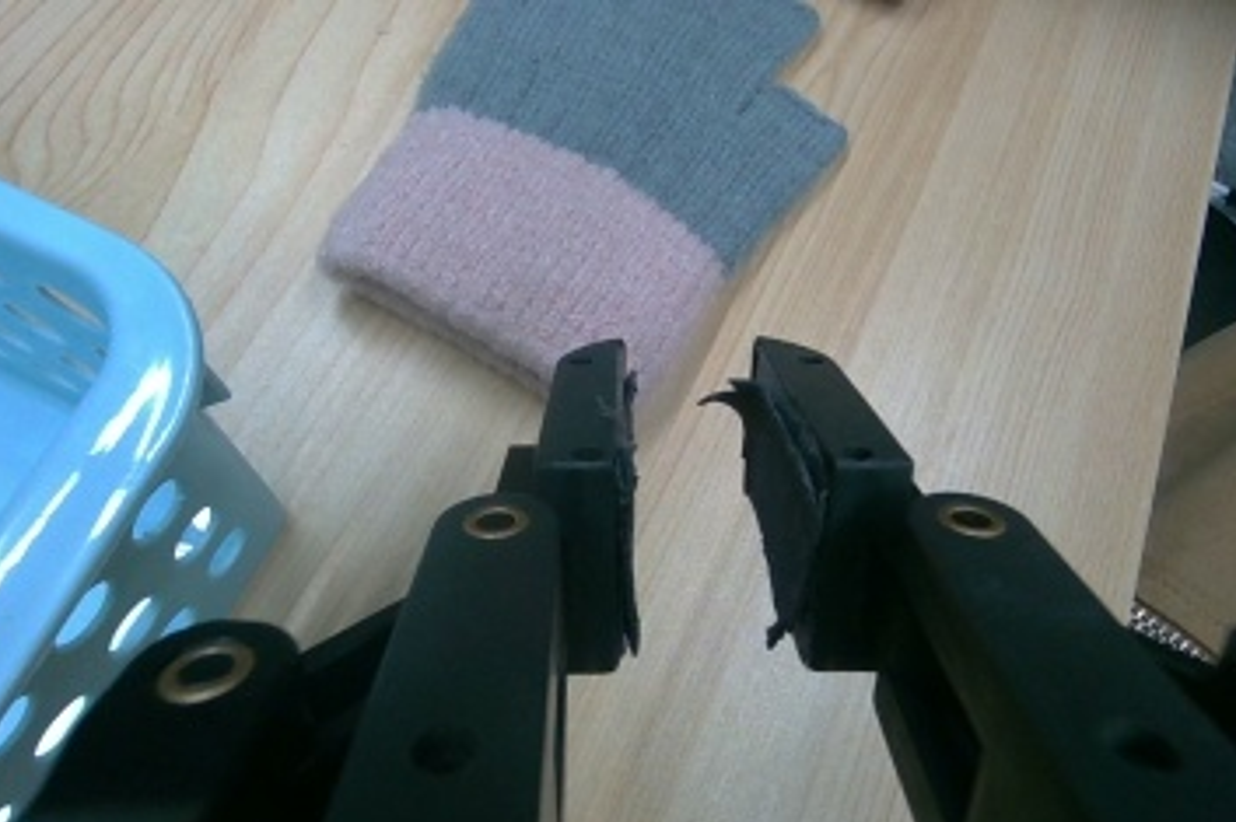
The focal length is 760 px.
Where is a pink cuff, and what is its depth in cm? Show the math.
Position in the image: (495, 236)
Edges: (371, 169), (688, 341)
Span in pixels = √((688 − 371)² + (341 − 169)²) = 361 px
True span ≈ 8.1 cm
Distance from the camera = focal length × true span ÷ span in pixels = 760 × 8.1 ÷ 361 = 17.1 cm
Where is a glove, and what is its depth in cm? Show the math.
Position in the image: (603, 155)
Edges: (439, 59), (747, 252)
Span in pixels = √((747 − 439)² + (252 − 59)²) = 363 px
True span ≈ 9.2 cm
Distance from the camera = focal length × true span ÷ span in pixels = 760 × 9.2 ÷ 363 = 19.3 cm
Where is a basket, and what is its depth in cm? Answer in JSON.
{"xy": [89, 515], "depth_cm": 7.5}
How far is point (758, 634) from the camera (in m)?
0.162
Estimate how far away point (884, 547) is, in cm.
8.1
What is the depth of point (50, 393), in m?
0.154
